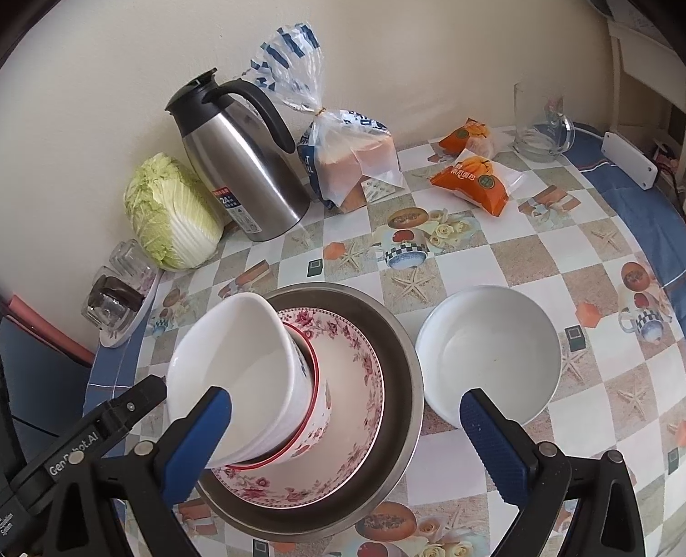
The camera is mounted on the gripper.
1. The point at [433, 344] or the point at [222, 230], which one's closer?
The point at [433, 344].
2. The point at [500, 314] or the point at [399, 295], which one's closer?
The point at [500, 314].
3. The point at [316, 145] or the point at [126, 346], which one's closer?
The point at [316, 145].
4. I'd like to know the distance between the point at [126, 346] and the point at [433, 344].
58.4 centimeters.
